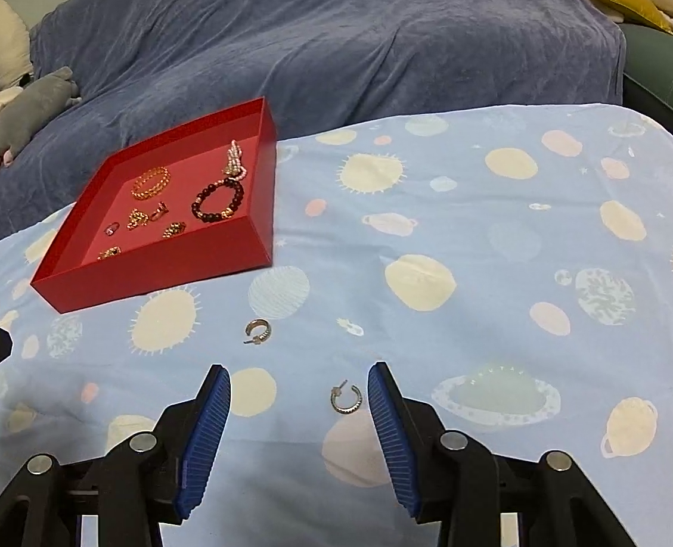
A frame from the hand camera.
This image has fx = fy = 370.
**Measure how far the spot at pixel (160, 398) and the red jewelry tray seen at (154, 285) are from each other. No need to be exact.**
Looks like 10 cm.

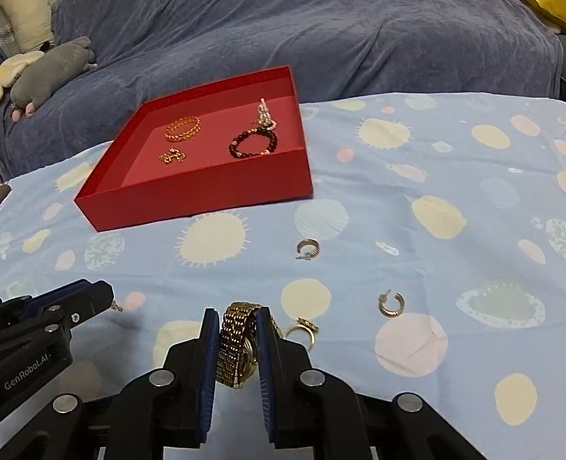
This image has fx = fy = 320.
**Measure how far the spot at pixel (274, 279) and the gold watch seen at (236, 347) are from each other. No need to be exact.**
Looks like 12 cm.

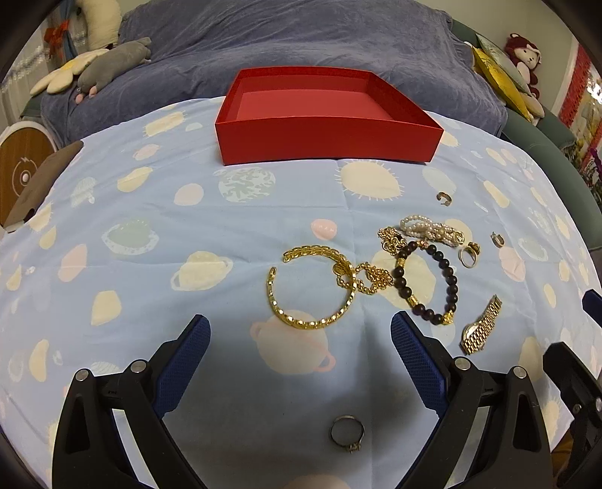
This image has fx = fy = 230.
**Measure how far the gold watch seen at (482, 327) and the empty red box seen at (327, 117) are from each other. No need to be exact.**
Looks like 22 cm.

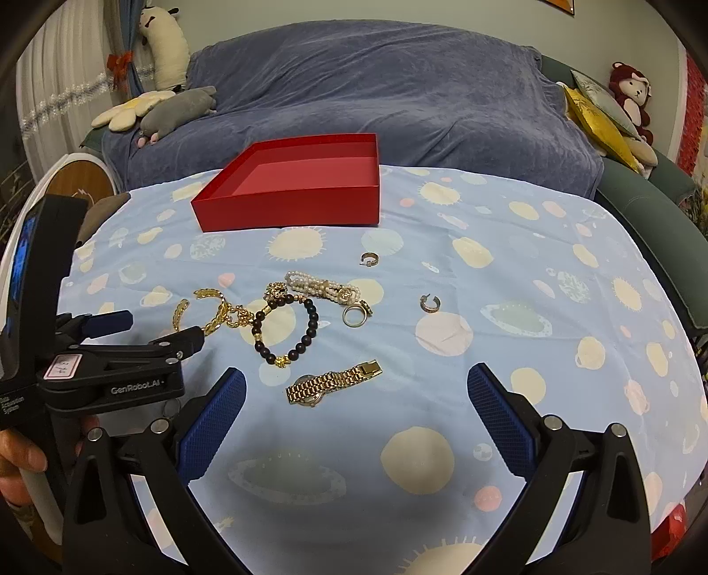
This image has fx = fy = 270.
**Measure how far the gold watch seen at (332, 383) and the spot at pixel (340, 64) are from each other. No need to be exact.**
Looks like 132 cm.

